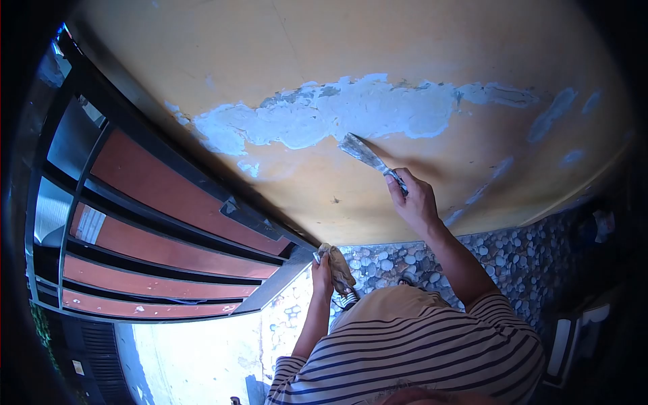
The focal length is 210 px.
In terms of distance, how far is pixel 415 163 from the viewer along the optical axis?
43.8 centimetres

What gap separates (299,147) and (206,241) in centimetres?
39.4

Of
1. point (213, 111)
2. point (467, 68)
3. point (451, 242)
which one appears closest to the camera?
point (467, 68)

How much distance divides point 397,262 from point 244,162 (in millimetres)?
1267

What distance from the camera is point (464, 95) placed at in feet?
0.79

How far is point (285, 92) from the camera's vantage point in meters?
0.27

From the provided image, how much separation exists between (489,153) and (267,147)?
50.4 centimetres

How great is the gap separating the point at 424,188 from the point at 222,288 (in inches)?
34.93

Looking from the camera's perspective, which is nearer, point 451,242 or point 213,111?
point 213,111

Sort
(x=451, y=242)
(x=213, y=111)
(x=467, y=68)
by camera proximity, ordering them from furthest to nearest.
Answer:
(x=451, y=242) > (x=213, y=111) > (x=467, y=68)

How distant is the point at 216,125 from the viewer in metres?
0.32

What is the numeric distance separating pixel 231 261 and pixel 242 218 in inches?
11.67

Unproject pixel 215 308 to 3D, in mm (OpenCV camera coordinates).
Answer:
(-591, 558, 860)

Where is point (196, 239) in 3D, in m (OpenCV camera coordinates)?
(-0.374, 0.109, 0.496)

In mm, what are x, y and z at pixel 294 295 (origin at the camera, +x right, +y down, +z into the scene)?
(-274, 747, 1521)

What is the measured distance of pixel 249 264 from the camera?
0.82 meters

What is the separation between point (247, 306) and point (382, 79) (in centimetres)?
138.5

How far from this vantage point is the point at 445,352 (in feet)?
0.57

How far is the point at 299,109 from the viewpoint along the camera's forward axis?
30.1 centimetres

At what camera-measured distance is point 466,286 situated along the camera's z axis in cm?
35.1

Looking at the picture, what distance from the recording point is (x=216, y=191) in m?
0.44
